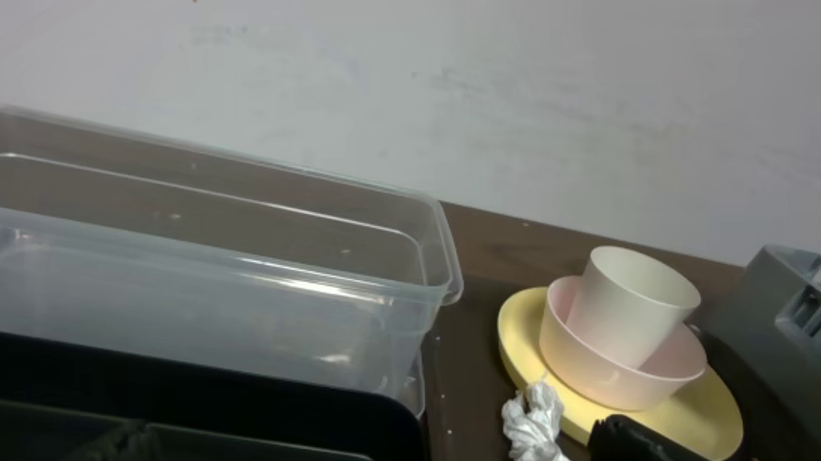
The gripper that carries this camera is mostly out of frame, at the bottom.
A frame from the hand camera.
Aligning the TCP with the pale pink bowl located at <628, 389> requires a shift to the right.
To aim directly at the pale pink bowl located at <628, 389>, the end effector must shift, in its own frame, down.
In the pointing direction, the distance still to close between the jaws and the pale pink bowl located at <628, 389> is 19.5 centimeters.
